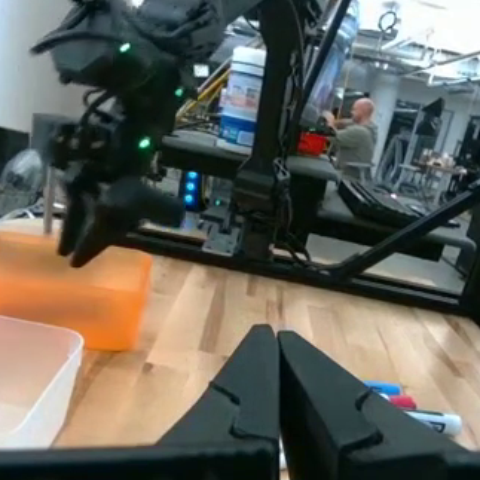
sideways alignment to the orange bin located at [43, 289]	0.18 m to the left
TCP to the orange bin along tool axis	0.29 m
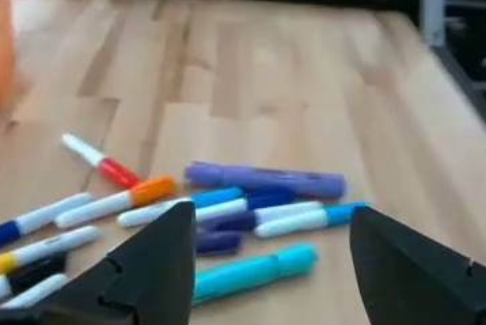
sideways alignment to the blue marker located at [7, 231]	0.16 m to the left
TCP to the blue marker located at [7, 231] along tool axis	0.14 m
